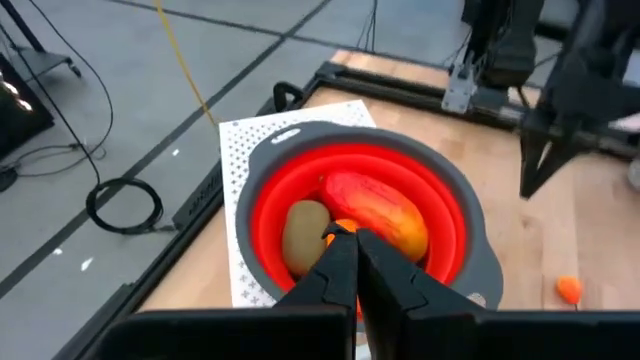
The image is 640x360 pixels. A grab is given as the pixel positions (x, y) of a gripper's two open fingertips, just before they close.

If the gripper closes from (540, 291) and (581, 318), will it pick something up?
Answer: No

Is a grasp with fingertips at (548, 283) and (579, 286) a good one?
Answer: Yes

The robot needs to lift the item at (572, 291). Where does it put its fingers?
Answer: [[548, 288], [584, 295]]

